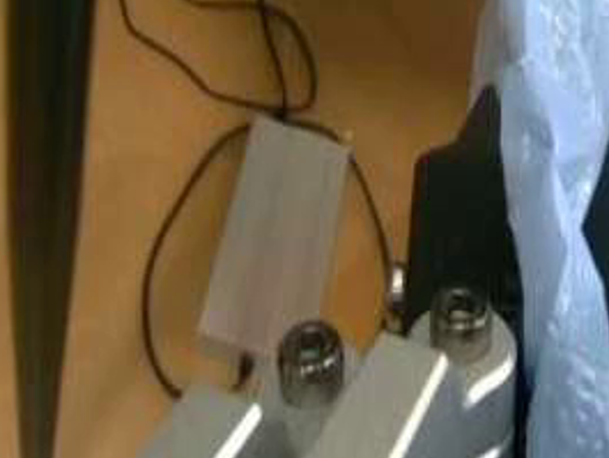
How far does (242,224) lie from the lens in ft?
3.078

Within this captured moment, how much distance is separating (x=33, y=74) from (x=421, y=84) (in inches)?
29.28

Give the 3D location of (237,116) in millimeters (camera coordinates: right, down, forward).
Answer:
(-86, -116, 1046)

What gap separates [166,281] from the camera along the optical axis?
93.7 cm

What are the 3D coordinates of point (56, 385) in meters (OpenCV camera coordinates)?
(-0.191, 0.091, 0.655)

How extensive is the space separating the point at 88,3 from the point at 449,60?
794 mm

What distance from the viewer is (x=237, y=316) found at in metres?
0.893

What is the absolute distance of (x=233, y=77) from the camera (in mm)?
1070

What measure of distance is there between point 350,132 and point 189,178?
222 millimetres

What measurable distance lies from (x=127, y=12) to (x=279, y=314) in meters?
0.414

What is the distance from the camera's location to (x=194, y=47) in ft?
3.551

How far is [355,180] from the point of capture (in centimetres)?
102.3

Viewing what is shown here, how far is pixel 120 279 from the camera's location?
0.932m

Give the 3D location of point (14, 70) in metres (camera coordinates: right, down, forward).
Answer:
(-0.159, -0.068, 0.454)

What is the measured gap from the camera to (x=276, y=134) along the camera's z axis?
99.6cm

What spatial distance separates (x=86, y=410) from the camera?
0.869 metres

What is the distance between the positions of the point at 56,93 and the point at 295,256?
0.500 m
